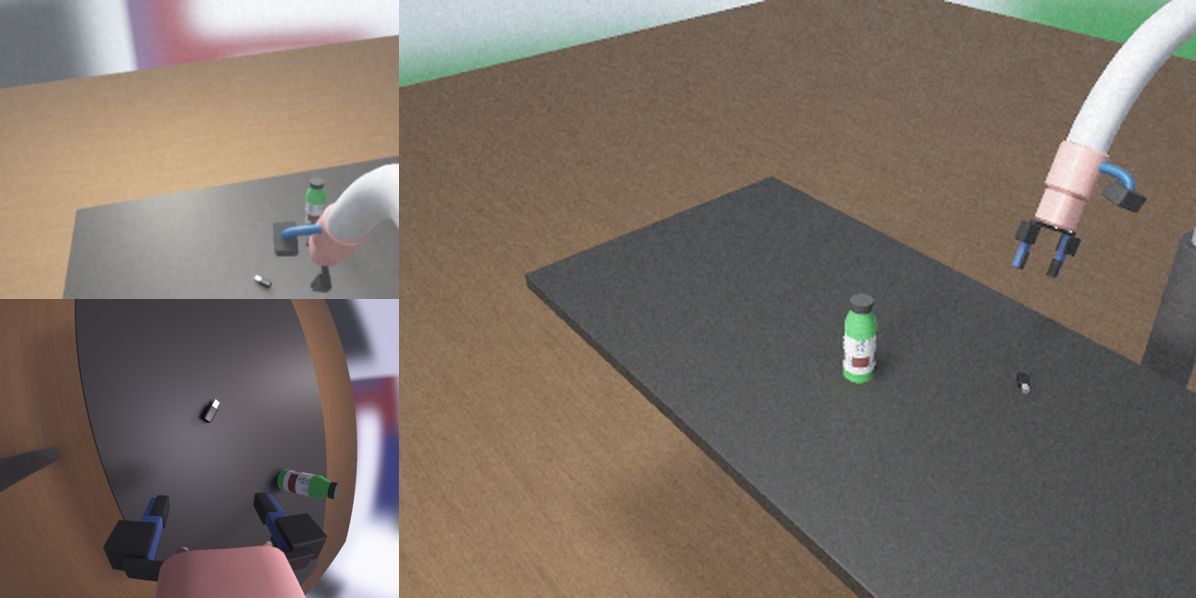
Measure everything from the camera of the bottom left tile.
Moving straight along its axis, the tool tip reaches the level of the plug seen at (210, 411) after fourteen centimetres.
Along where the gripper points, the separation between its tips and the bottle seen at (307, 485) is fourteen centimetres.
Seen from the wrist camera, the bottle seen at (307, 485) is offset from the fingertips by nineteen centimetres right.
